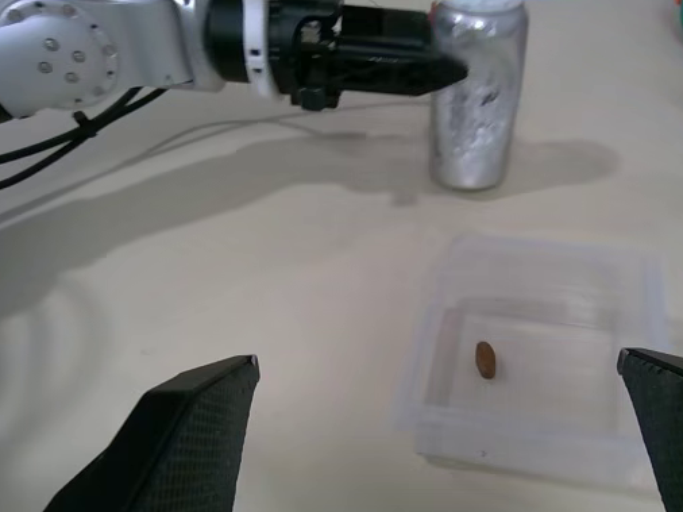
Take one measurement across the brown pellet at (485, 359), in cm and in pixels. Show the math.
Physical size: about 1.9 cm
Edges: (485, 342), (485, 378)
Size in the image = 378 - 342 = 36 px
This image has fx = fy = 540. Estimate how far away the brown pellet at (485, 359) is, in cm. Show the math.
Depth = focal length * physical size / size in the image = 540 * 1.9 / 36 = 28.5 cm
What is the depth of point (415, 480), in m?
0.246
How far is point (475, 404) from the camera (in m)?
0.271
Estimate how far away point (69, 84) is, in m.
0.288
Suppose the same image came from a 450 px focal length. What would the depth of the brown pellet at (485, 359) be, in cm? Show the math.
Depth = focal length * physical size / size in the image = 450 * 1.9 / 36 = 23.8 cm
